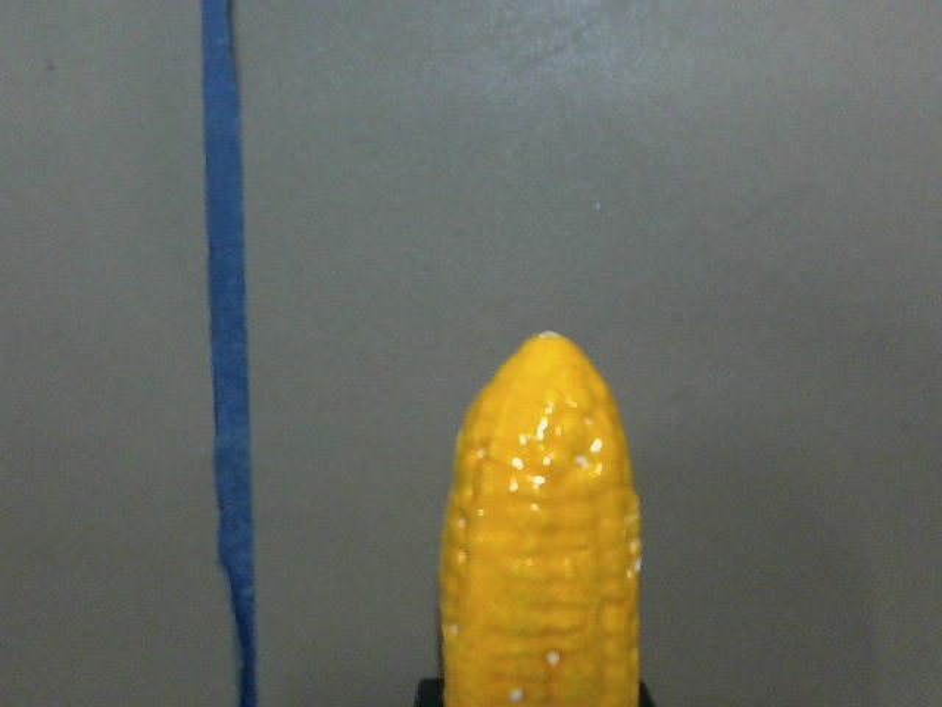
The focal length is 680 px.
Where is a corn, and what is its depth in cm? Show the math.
Position in the image: (540, 544)
Edges: (446, 519), (639, 519)
Size in the image = 639 - 446 = 193 px
Real size: about 3.6 cm
Distance = focal length * real size / size in the image = 680 * 3.6 / 193 = 12.7 cm
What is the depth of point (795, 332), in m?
0.172
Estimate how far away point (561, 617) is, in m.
0.117
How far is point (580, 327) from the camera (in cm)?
17.5
